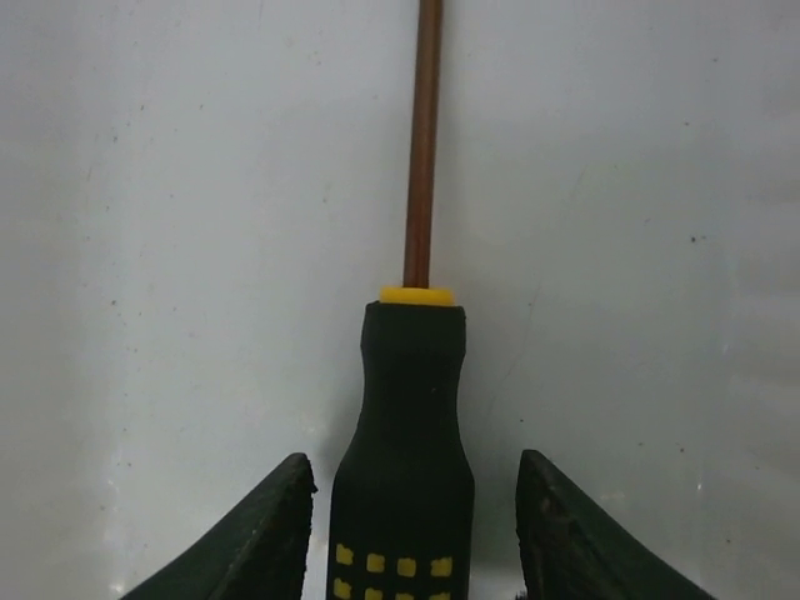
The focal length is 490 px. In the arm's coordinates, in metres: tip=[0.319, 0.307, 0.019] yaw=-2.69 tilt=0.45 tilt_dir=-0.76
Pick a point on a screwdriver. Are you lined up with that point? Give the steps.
Screwdriver: at (404, 481)
Where the gripper would land: (415, 479)
Error right in the image ≈ 0.000 m
Error up in the image ≈ 0.005 m
Image right, in the arm's axes = (cos(yaw), sin(yaw)) = (cos(-2.69), sin(-2.69)) = (-0.900, -0.436)
Image up, in the arm's axes = (-sin(yaw), cos(yaw)) = (0.436, -0.900)
Move = error right · image right + error up · image up = 0.000 · (-0.900, -0.436) + 0.005 · (0.436, -0.900) = (0.002, -0.005) m
New position = tip + move = (0.319, 0.307) + (0.002, -0.005) = (0.321, 0.302) m
Distance to move = √(0.002² + (-0.005)²) = 0.005 m
Lined up (within 0.02 m)? 0.005 < 0.02, so yes
